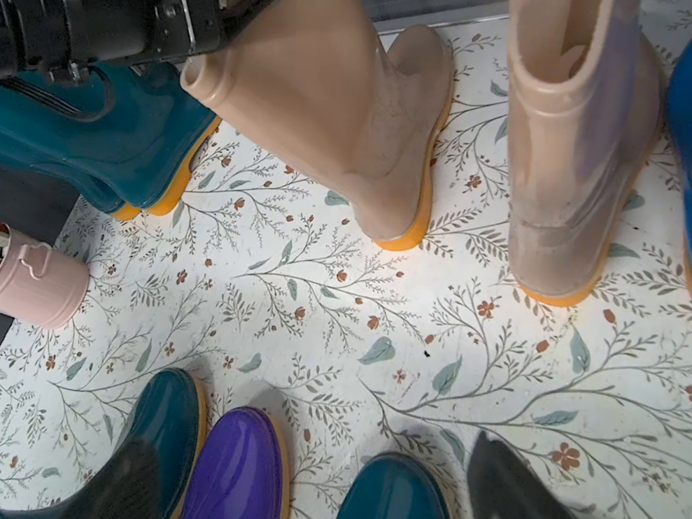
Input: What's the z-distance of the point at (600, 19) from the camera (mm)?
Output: About 140mm
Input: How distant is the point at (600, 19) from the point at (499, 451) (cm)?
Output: About 12.2cm
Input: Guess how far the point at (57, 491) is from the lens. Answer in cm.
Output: About 50.9cm
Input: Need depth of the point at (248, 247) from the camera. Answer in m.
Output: About 0.527m
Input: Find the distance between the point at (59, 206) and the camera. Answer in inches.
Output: About 29.4in
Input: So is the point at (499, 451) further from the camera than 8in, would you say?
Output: No
